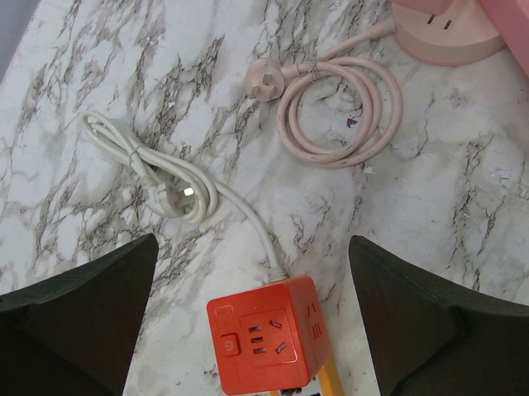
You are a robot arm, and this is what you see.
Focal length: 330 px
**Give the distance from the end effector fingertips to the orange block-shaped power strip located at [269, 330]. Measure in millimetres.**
74

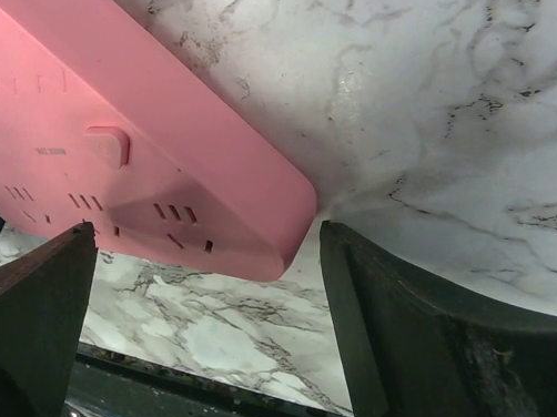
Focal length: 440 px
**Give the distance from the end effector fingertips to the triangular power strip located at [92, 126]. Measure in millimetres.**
53

